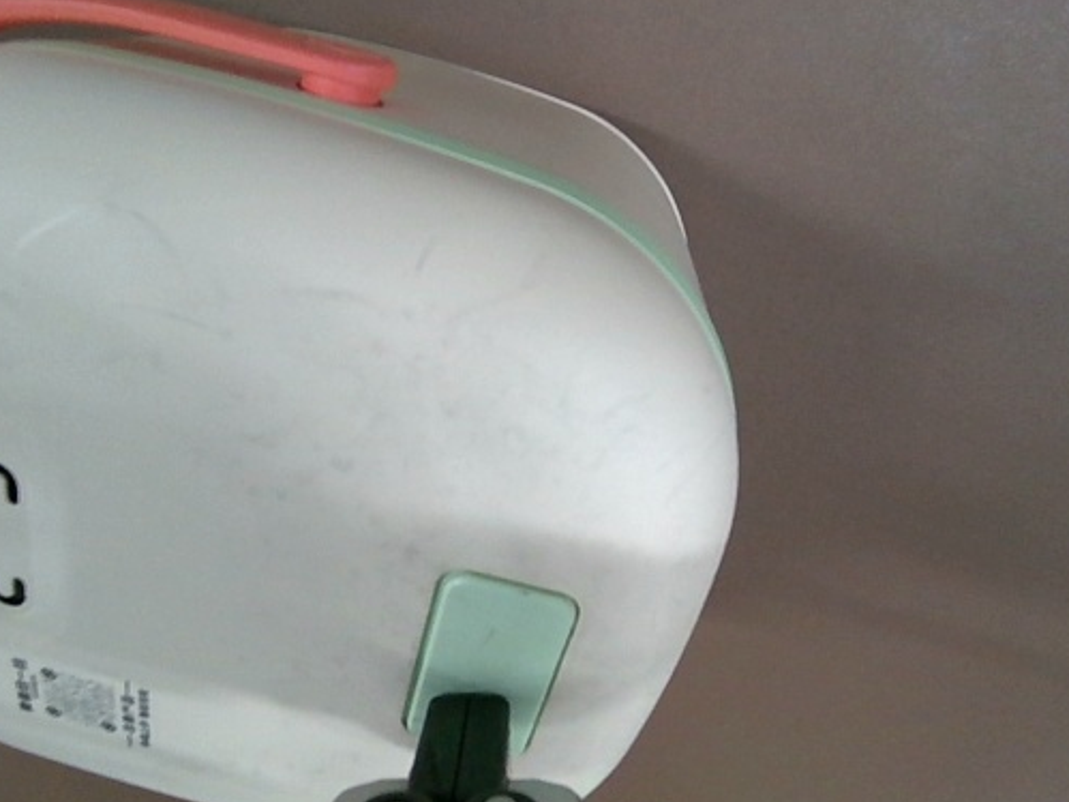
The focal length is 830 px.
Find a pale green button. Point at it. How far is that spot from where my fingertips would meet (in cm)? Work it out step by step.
Where the fingertips would meet: at (476, 720), depth ≈ 15.5 cm
Pale green button: at (498, 637), depth ≈ 14.8 cm
Forward = object depth - fingertip depth = 14.8 - 15.5 = -0.7 cm
Right of the fingertips ≈ 0.4 cm
Down from the fingertips ≈ -1.7 cm
Straight-line distance = √(forward² + right² + down²) = √((-0.7)² + 0.4² + (-1.7)²) = 1.9 cm
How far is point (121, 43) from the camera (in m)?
0.148
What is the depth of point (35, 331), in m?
0.129
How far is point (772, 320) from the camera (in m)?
0.303
